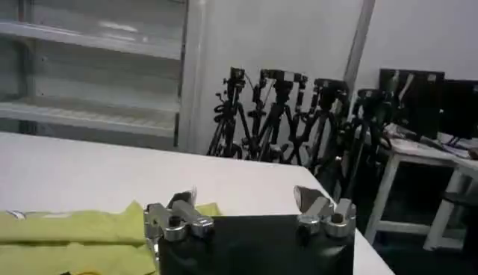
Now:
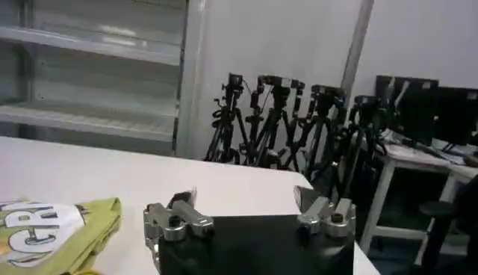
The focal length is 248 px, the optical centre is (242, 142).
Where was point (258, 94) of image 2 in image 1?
[260, 88]
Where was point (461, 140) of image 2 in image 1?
[468, 134]
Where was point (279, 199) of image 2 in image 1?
[284, 194]
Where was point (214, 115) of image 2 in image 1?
[216, 110]
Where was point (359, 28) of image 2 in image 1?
[363, 20]
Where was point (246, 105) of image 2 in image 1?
[248, 100]
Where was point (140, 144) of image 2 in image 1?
[142, 140]
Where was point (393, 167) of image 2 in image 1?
[397, 161]
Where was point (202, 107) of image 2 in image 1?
[204, 102]
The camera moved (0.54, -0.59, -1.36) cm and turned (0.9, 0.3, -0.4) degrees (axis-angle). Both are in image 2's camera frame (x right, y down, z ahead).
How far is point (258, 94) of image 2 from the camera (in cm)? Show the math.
In image 1: (260, 88)
Lens distortion: small
With the camera's turn undone = (260, 88) rotated by (-0.9, -0.3, 0.4) degrees = (259, 92)
Parallax in y = 92 - 94 = -2 px, too small to triangulate
Depth by eye ≈ 131.9 cm
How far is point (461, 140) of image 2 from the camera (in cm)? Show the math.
In image 1: (468, 134)
Lens distortion: small
With the camera's turn undone = (468, 134) rotated by (-0.9, -0.3, 0.4) degrees = (466, 139)
Parallax in x = 466 - 461 = 5 px, too small to triangulate
Depth by eye ≈ 146.9 cm
